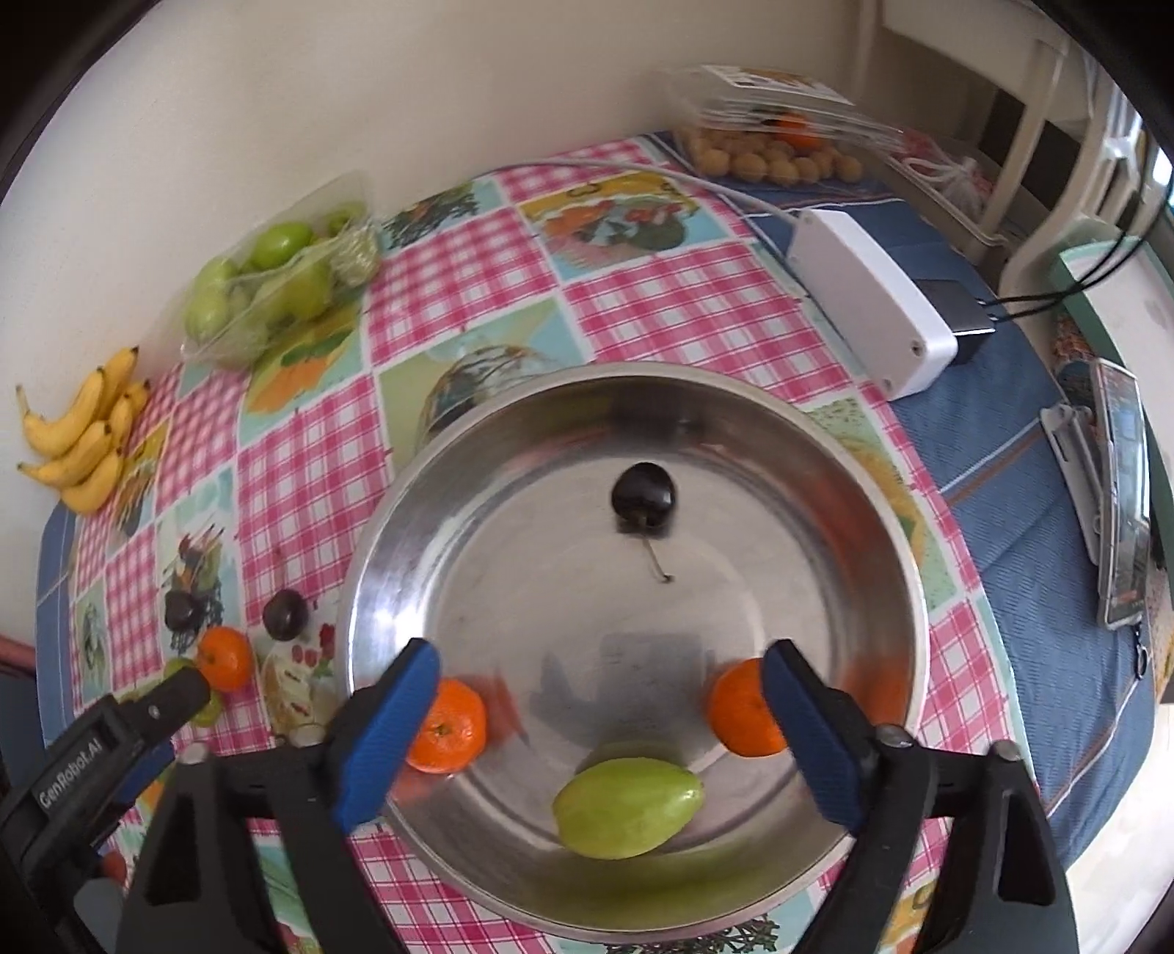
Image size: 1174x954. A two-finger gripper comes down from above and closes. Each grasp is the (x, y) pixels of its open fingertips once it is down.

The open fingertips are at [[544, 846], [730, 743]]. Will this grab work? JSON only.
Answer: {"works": true}

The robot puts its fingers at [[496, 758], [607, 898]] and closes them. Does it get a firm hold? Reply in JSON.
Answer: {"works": false, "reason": "slips"}

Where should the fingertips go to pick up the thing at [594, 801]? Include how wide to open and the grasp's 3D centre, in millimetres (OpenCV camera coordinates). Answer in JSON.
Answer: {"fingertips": [[595, 731], [665, 850]], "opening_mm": 60, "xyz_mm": [14, 109, 153]}

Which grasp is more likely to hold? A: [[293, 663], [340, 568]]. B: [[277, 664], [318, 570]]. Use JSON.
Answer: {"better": "B", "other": "slips"}

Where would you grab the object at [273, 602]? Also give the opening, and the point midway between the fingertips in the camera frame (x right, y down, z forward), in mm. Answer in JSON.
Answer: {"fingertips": [[290, 663], [300, 572]], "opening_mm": 50, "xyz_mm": [-159, 53, 195]}

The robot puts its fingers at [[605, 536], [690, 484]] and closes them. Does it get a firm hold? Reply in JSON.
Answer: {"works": true}

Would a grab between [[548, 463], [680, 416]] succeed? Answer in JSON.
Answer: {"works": false, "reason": "misses"}

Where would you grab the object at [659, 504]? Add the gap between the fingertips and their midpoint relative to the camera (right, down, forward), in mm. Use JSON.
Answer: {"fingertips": [[587, 503], [699, 498]], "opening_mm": 48, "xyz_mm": [20, -7, 193]}

